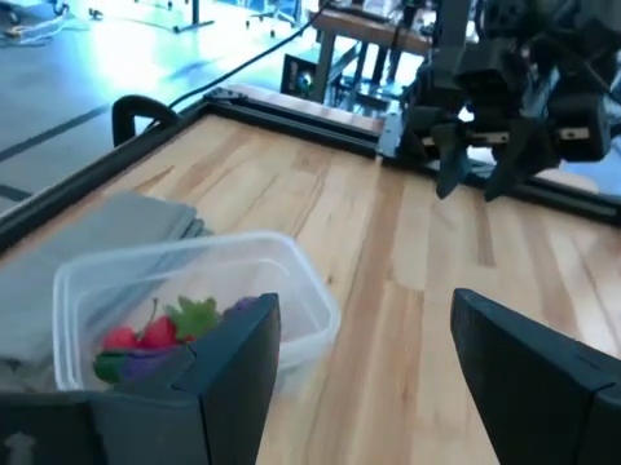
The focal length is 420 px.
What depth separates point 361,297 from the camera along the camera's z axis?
43.4 centimetres

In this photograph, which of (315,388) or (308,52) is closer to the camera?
(315,388)

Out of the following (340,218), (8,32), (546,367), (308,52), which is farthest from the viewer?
(8,32)

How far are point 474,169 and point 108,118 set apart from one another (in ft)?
8.770

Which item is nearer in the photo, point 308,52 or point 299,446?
point 299,446

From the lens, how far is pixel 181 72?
361.4 cm

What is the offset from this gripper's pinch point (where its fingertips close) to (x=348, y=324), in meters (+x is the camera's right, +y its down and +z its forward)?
(0.023, 0.069, 0.292)

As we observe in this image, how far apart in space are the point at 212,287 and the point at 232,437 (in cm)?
30.1

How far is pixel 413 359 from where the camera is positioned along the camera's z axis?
0.380m

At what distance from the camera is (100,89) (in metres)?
3.070

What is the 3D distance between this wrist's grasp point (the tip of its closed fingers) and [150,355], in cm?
24.5

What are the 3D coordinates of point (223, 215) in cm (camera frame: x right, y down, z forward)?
(-10.5, -2.1, 51.1)

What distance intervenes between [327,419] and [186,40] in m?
4.806

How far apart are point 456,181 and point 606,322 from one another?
253mm

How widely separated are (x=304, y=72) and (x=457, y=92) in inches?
83.41

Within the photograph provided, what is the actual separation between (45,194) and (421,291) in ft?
1.385

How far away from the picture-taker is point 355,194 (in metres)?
0.606

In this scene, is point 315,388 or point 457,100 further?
point 457,100

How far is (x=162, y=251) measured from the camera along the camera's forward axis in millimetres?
321

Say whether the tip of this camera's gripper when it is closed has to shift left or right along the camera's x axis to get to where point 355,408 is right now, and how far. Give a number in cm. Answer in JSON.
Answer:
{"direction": "right", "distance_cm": 2.2}

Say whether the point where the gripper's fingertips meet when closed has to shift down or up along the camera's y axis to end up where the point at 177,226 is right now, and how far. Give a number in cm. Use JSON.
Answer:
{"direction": "up", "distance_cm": 2.6}

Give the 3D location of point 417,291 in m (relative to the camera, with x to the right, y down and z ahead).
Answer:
(0.117, 0.065, 0.456)

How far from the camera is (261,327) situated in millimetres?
86

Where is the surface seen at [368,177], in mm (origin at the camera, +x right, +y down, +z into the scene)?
(90, -86, 653)

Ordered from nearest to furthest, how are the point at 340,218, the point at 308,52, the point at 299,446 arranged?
the point at 299,446
the point at 340,218
the point at 308,52

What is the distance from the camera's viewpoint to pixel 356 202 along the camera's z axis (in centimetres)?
58.9

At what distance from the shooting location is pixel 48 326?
0.317m
